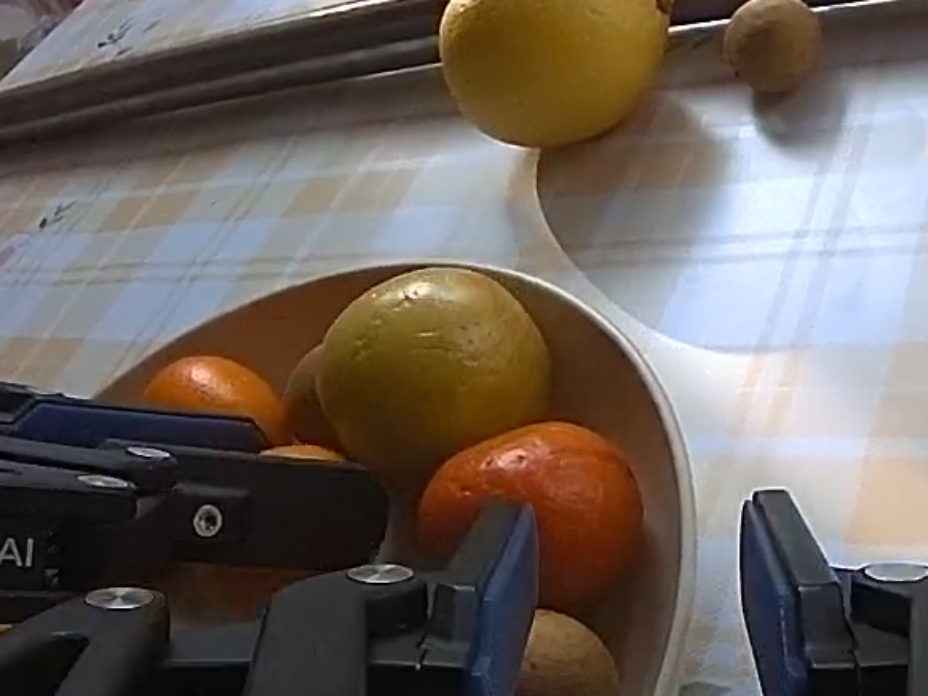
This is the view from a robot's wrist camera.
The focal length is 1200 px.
[request] If y grows downward from the top of the photo, does the green-yellow fruit at 435,380 have a smaller y than the small brown fruit at 773,40? Answer in JSON.
[reply] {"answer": "no"}
[request] If motion from the green-yellow fruit at 435,380's position to the small brown fruit at 773,40's position continued one more equal step, would it end up to the right or left of the small brown fruit at 773,40? Answer in JSON.
[reply] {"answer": "right"}
[request] Suppose a gust pushed the small brown fruit at 773,40 leftward in the camera's view. Would that bring it nearer to the lemon at 555,45 side to side? Answer in JSON.
[reply] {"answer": "yes"}
[request] Turn the image upside down: which of the green-yellow fruit at 435,380 or the lemon at 555,45 would now appear higher? Answer in JSON.
[reply] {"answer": "the green-yellow fruit"}
